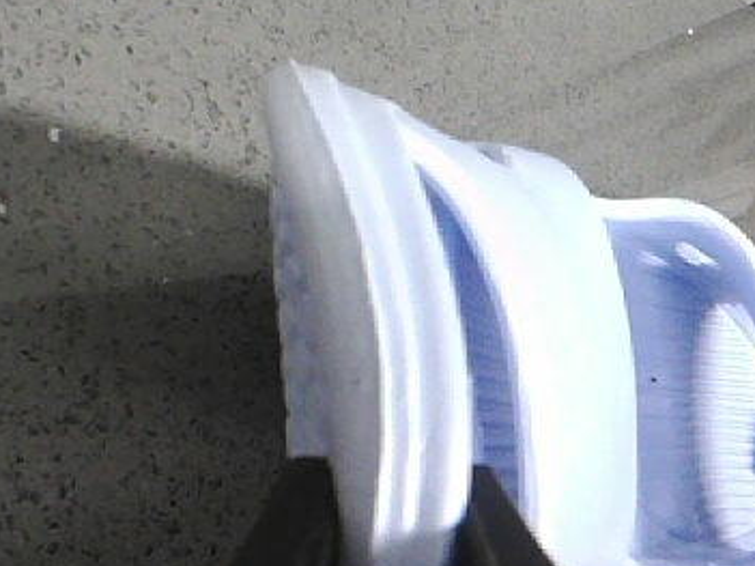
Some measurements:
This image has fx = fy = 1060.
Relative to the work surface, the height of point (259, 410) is 0.0 cm.
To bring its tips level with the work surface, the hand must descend 11.0 cm.
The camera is 18.4 cm above the work surface.
